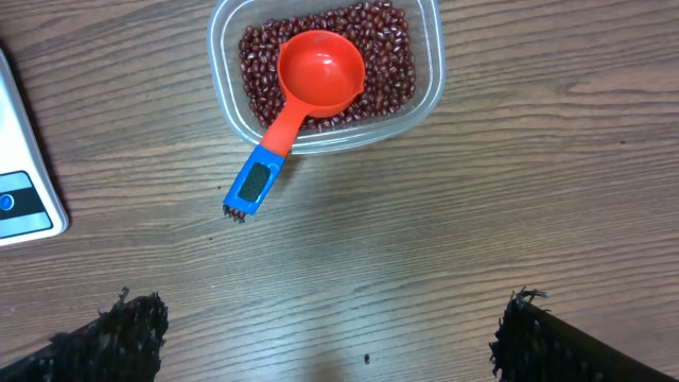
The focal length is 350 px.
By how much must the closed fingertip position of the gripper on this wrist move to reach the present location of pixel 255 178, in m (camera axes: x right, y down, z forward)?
(-0.054, -0.042, 0.135)

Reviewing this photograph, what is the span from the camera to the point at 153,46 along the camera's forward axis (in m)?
0.296

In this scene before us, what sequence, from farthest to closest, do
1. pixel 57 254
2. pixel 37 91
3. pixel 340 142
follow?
pixel 57 254
pixel 37 91
pixel 340 142

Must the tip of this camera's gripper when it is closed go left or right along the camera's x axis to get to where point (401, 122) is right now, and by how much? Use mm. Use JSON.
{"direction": "right", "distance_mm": 46}

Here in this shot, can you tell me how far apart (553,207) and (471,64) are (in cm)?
16.1

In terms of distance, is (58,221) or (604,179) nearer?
(58,221)

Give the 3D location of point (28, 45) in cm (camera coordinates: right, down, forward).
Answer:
(-26.3, -12.3, 29.1)

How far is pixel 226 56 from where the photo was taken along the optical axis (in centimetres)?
24.0

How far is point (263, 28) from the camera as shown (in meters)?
0.267

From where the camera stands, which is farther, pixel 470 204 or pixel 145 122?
pixel 470 204

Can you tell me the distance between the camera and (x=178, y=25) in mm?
293

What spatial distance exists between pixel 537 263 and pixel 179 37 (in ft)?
1.309

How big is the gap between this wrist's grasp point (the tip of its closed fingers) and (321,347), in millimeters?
289

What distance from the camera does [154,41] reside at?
0.295 meters

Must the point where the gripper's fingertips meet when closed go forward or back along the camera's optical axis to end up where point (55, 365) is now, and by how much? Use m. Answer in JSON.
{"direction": "back", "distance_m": 0.035}

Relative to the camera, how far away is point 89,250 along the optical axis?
32.6cm

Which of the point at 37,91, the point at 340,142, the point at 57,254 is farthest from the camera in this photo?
the point at 57,254

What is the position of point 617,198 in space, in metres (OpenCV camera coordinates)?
(0.278, 0.010, 0.337)

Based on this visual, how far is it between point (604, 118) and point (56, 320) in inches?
22.25

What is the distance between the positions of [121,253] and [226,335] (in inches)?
5.13

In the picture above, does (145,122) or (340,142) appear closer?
(340,142)

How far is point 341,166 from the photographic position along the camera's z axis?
1.051 ft

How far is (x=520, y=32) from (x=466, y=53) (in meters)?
0.052

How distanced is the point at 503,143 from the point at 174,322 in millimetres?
365

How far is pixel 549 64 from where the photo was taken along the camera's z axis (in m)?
0.311

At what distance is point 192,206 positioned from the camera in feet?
1.058

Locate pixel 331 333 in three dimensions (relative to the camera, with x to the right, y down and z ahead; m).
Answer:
(-0.005, 0.148, 0.351)
